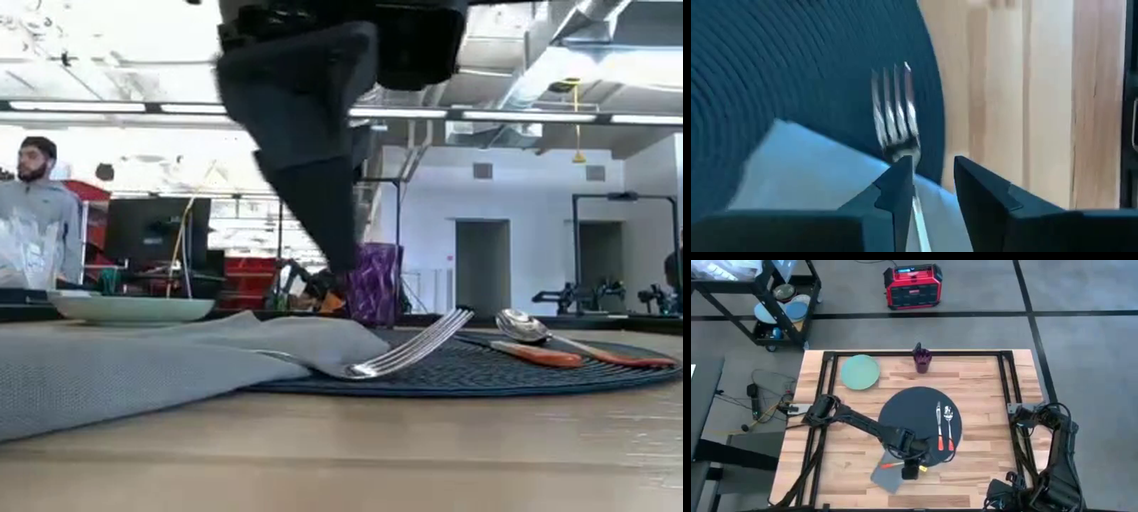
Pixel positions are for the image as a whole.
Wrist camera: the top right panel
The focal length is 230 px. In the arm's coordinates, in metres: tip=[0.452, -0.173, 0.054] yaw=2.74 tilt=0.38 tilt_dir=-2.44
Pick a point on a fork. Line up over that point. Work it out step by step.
Fork: at (895, 115)
Going straight down, the gripper lands at: (918, 154)
Offset right in the picture ≈ -0.017 m
Offset up in the picture ≈ 0.027 m
Picture right, in the arm's axes = (cos(yaw), sin(yaw)) = (cos(2.74), sin(2.74)) = (-0.920, 0.391)
Picture up, in the arm's axes = (-sin(yaw), cos(yaw)) = (-0.391, -0.920)
Move = offset right · picture right + offset up · picture up = -0.017 · (-0.920, 0.391) + 0.027 · (-0.391, -0.920) = (0.005, -0.031) m
Goal = tip + move = (0.452, -0.173) + (0.005, -0.031) = (0.457, -0.204) m
Length of the move = √(0.005² + (-0.031)²) = 0.031 m
Lined up to begin with (within 0.02 m)? 0.031 ≥ 0.02, so no
